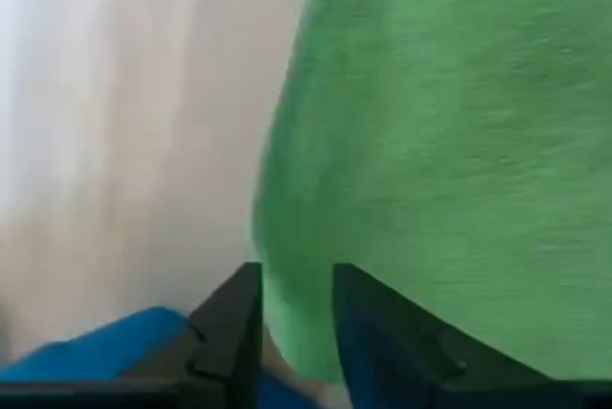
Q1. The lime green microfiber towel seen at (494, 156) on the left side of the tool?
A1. no

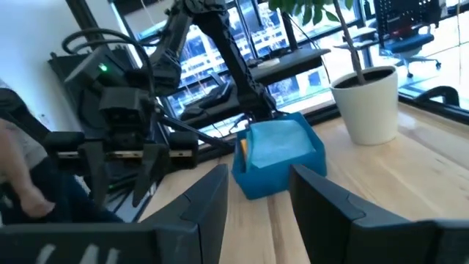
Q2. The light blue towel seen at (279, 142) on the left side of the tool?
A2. no

